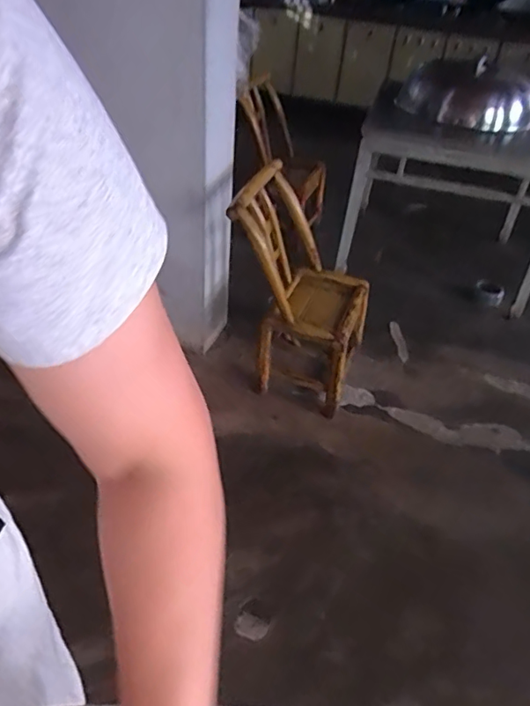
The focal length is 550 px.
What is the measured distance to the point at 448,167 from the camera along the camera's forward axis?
1.998 meters

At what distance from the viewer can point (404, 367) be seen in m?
2.034

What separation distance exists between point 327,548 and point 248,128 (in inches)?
68.26

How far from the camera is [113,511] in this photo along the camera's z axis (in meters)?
0.347

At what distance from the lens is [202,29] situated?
131.2 centimetres

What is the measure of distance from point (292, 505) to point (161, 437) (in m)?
1.301

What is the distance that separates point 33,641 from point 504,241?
7.734ft

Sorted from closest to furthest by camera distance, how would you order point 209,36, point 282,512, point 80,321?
1. point 80,321
2. point 209,36
3. point 282,512

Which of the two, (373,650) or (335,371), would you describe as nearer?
(373,650)

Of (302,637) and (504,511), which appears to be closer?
(302,637)

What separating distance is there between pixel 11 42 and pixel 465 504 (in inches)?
65.99

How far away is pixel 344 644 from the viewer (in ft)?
4.188

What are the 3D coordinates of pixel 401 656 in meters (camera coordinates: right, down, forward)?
(0.314, 0.697, 1.253)

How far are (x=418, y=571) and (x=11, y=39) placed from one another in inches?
58.59

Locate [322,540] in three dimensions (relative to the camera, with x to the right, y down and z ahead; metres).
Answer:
(0.156, 0.505, 1.474)

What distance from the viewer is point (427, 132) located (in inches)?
81.07

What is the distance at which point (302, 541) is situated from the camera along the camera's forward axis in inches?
57.66

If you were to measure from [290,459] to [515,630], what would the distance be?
71.9 centimetres

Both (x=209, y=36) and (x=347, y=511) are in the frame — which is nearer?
(x=209, y=36)

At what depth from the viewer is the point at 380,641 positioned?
127.4 cm

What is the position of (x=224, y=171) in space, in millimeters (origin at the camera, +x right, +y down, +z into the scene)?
(-120, -534, 1603)

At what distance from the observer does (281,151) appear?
2.521m

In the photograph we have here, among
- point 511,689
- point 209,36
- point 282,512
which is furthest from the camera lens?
point 282,512
